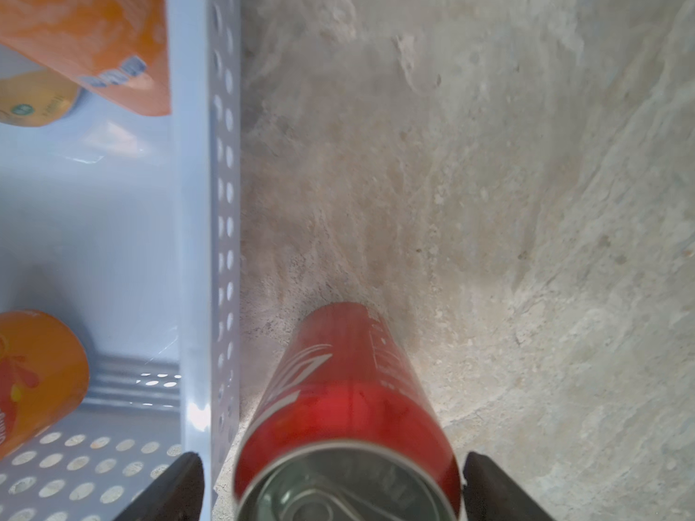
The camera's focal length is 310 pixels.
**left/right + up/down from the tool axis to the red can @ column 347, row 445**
right 0.1 inches and up 1.0 inches

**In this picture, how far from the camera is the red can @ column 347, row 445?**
2.8 inches

